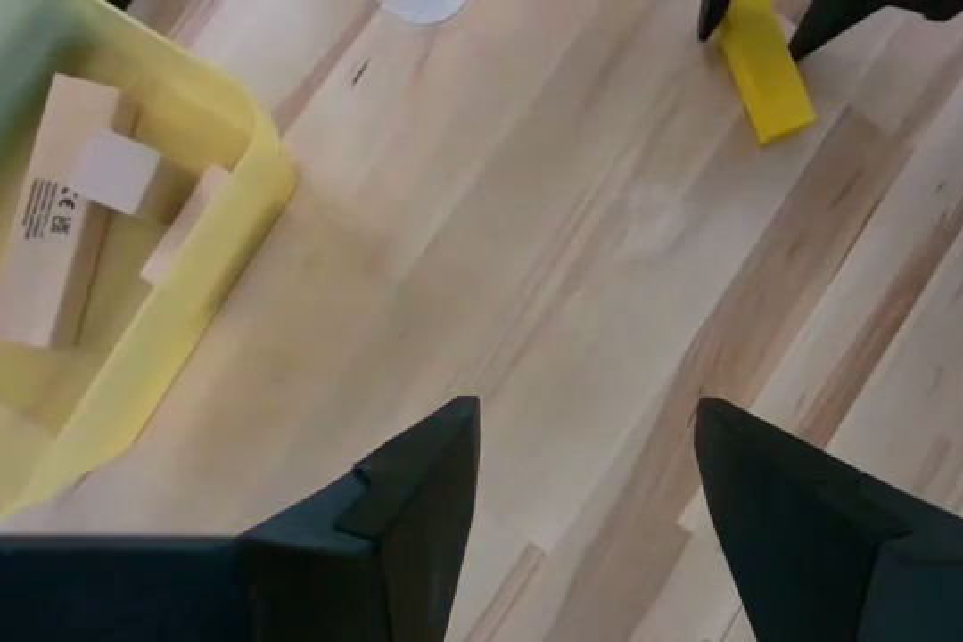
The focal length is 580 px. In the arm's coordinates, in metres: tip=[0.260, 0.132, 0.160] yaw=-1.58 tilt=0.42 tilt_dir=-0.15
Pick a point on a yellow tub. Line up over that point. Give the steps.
Yellow tub: at (132, 268)
Spot straight below the gripper: (546, 391)
Offset right in the picture ≈ -0.195 m
Offset up in the picture ≈ 0.059 m
Picture right, in the arm's axes = (cos(yaw), sin(yaw)) = (cos(-1.58), sin(-1.58)) = (-0.009, -1.000)
Picture up, in the arm's axes = (-sin(yaw), cos(yaw)) = (1.000, -0.009)
Move = offset right × picture right + offset up × picture up = -0.195 × (-0.009, -1.000) + 0.059 × (1.000, -0.009) = (0.061, 0.194) m
Goal = tip + move = (0.260, 0.132) + (0.061, 0.194) = (0.321, 0.326) m
Length of the move = √(0.061² + 0.194²) = 0.203 m
Already lined up (within 0.02 m)? 0.203 ≥ 0.02, so no
